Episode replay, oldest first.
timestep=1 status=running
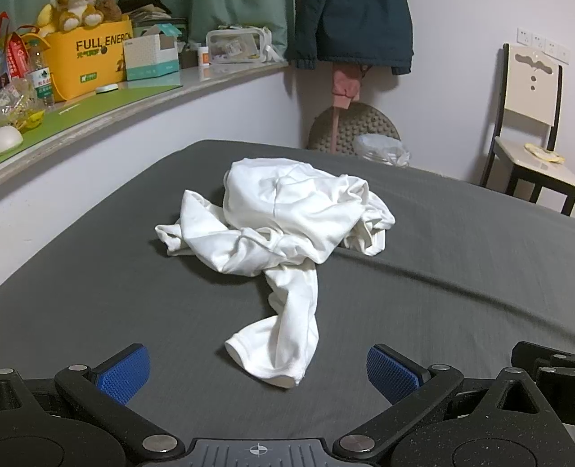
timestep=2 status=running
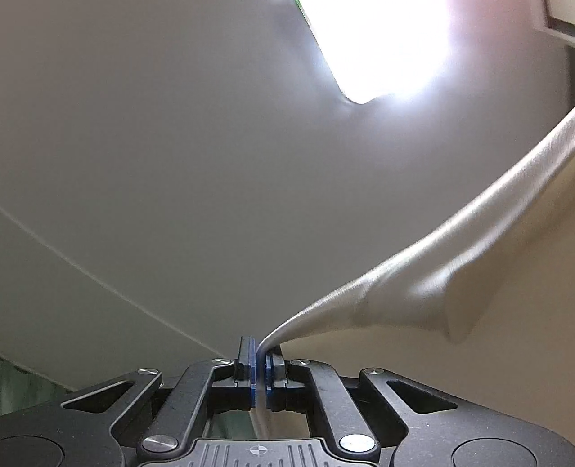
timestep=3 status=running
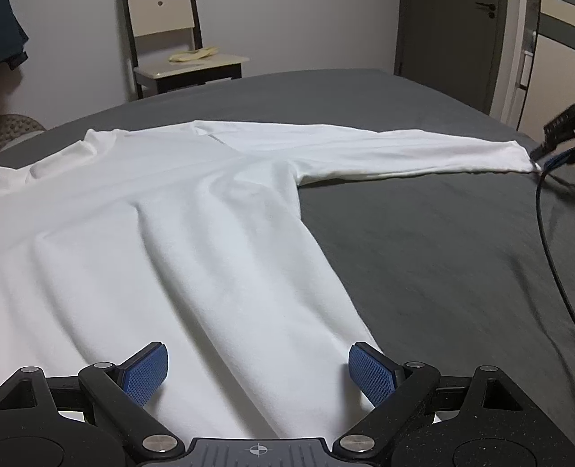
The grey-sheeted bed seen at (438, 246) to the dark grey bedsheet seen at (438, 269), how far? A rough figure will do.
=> around 22 millimetres
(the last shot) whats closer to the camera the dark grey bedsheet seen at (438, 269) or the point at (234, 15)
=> the dark grey bedsheet seen at (438, 269)
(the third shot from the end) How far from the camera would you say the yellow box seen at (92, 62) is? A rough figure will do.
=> around 807 millimetres
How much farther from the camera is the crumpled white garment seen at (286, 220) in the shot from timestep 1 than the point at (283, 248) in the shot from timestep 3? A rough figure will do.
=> 206 millimetres
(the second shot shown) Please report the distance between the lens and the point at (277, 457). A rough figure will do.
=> around 56 millimetres
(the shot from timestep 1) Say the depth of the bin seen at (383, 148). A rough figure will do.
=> around 1470 millimetres
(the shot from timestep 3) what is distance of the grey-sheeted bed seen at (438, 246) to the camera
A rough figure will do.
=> around 214 millimetres
